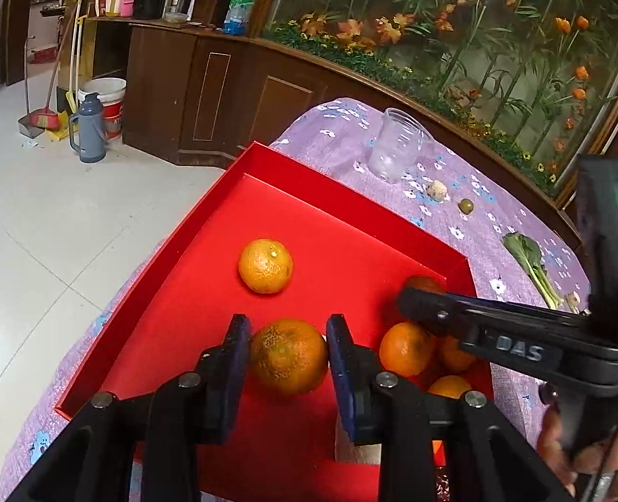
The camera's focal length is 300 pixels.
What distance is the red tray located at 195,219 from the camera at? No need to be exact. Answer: 170 millimeters.
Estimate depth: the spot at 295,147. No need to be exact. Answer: 351 millimeters.
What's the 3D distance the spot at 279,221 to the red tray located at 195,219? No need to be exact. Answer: 77 millimeters.
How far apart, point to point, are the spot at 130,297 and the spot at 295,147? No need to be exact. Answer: 287 millimeters.
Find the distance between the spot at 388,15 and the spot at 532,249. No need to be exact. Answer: 1136 millimeters.
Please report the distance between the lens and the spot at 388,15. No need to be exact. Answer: 947 millimeters.
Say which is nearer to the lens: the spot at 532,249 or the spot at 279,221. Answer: The spot at 279,221.
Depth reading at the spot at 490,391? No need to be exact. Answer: 166 millimeters.
